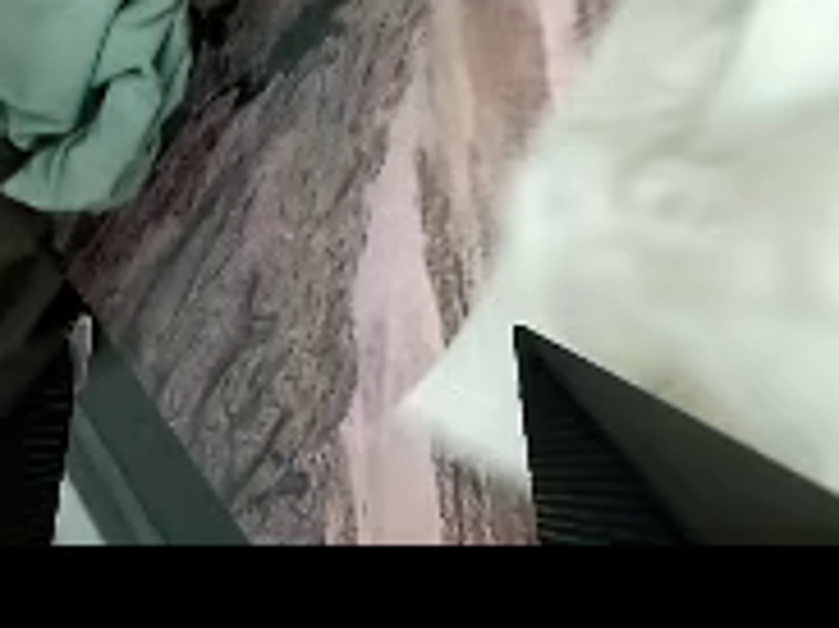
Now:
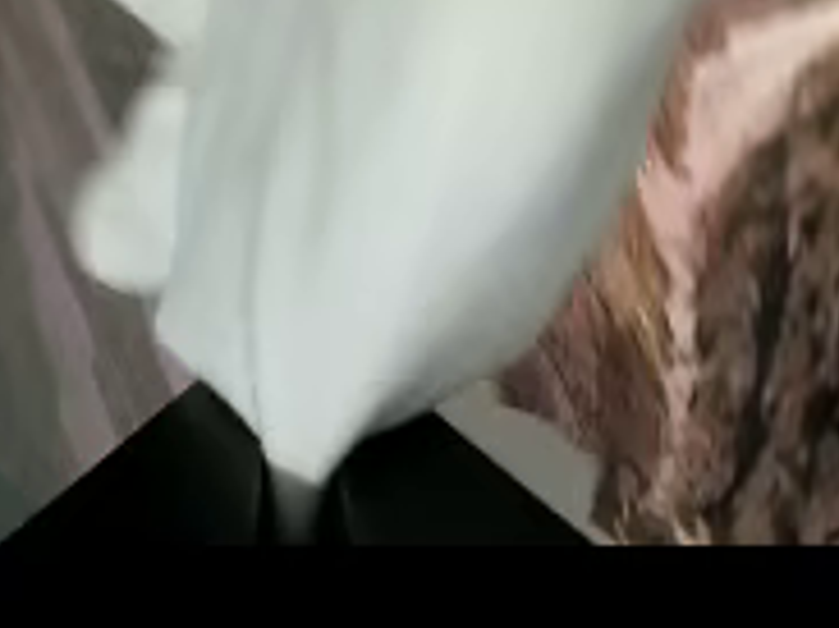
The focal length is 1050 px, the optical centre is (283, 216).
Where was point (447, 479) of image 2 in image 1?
on the gripper
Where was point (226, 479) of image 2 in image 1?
on the gripper
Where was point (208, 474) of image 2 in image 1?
on the gripper
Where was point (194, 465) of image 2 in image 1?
on the gripper
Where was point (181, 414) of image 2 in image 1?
on the gripper
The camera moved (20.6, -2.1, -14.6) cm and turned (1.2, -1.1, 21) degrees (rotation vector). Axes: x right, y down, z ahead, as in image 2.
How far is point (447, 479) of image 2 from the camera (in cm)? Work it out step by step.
In image 1: it moves with the camera, so can't triangulate
Depth by eye ≈ 11.3 cm
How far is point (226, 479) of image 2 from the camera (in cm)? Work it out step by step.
In image 1: it moves with the camera, so can't triangulate
Depth by eye ≈ 11.1 cm
